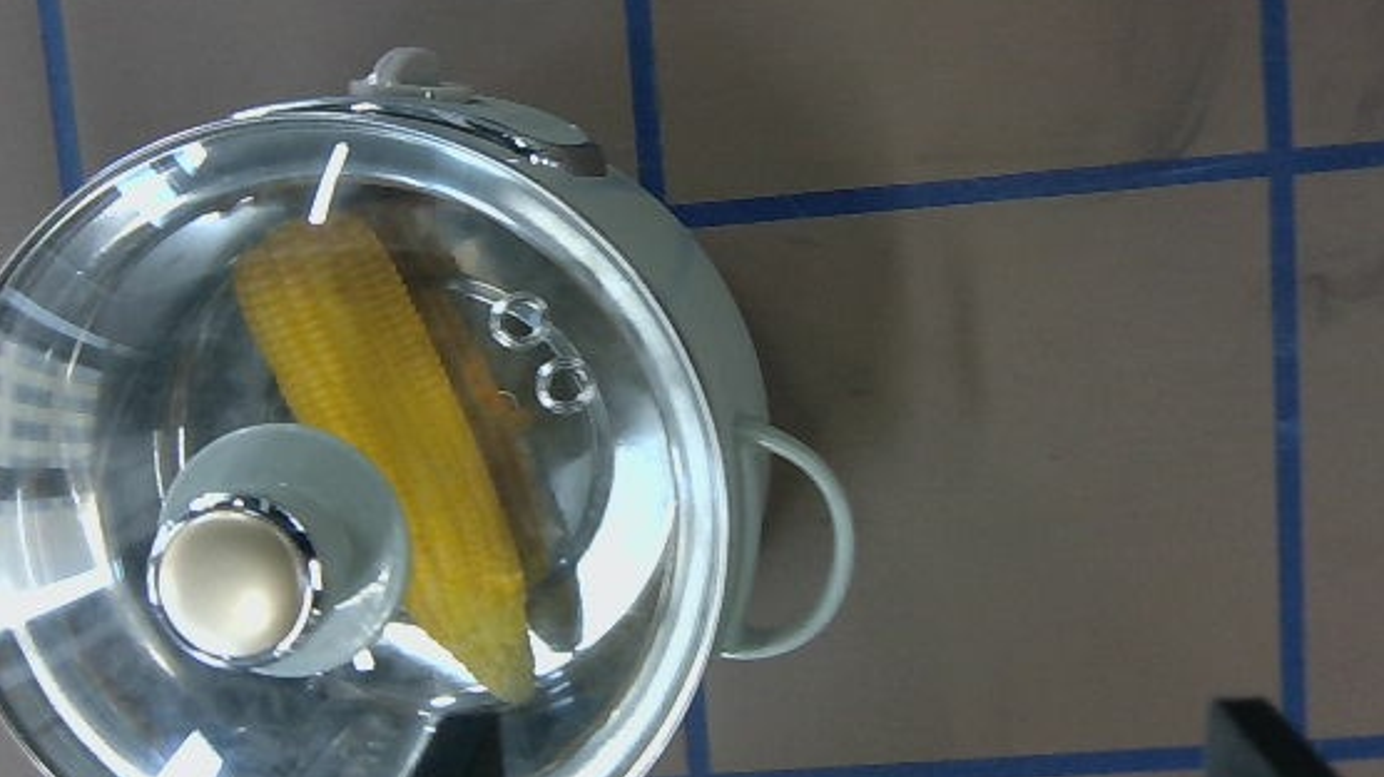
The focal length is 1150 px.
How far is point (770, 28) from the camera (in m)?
0.45
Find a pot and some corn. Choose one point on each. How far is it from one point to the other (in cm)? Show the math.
Pot: pixel (225, 608), depth ≈ 28.5 cm
Corn: pixel (337, 327), depth ≈ 38.0 cm
Gap across the image ≈ 6.8 cm
Depth gap = 38.0 - 28.5 = 9.5 cm
Straight-line distance = sqrt(gap across the image^2 + depth gap^2) = sqrt(6.8^2 + 9.5^2) = 11.7 cm
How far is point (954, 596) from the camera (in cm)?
47.1
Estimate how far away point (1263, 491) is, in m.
0.46
